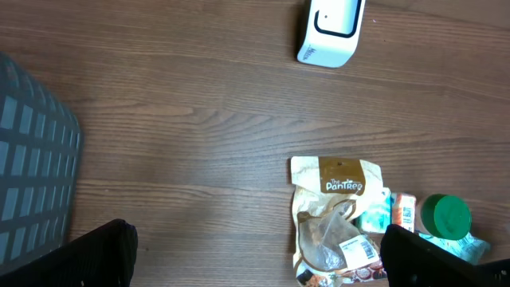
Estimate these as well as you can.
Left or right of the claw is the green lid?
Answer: Right.
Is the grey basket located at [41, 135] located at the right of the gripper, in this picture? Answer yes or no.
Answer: No.
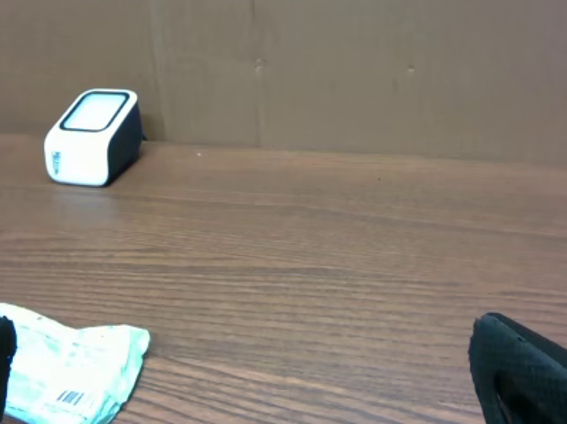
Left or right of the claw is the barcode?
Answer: Left.
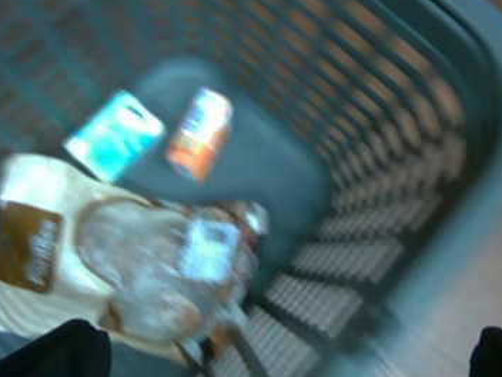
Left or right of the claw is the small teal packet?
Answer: Left.
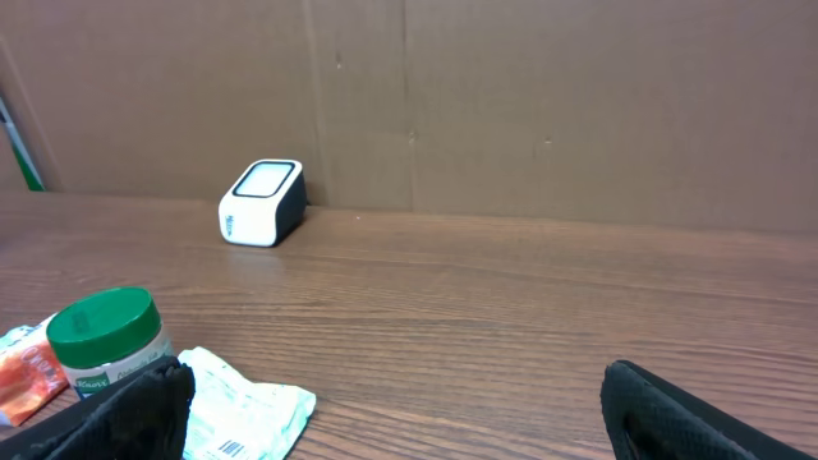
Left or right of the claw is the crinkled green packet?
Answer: Left.
